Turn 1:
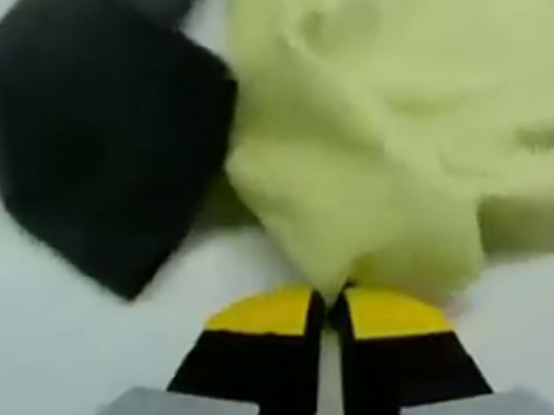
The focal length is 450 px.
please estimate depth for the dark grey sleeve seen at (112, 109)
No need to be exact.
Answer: 14 centimetres
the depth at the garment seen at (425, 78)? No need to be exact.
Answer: 17 centimetres
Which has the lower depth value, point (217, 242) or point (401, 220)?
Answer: point (401, 220)
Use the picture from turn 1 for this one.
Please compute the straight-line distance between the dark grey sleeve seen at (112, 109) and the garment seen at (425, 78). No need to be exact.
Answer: 12 centimetres
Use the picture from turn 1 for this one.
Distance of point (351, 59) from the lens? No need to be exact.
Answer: 16 centimetres
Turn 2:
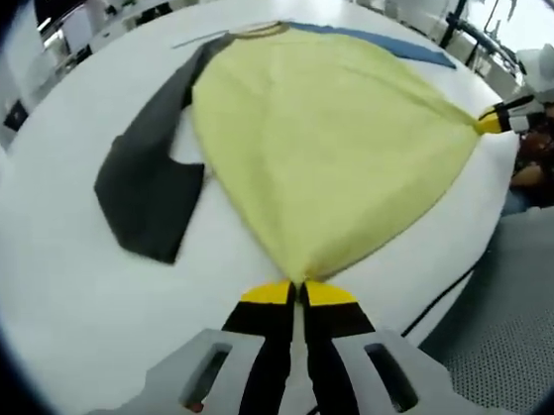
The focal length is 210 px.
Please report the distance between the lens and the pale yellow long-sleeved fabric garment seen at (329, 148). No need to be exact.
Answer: 17 centimetres
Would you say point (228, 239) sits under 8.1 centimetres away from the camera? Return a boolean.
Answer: false
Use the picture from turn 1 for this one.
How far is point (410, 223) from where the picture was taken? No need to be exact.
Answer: 13 centimetres
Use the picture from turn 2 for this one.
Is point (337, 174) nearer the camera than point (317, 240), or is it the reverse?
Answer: point (317, 240)
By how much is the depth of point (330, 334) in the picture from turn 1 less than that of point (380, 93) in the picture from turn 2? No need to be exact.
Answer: 8 centimetres
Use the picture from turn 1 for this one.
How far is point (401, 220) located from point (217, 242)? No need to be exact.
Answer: 6 centimetres
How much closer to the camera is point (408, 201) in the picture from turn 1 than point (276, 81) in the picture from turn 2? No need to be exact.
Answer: 9 centimetres
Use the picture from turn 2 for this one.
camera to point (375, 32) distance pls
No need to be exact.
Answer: 34 centimetres
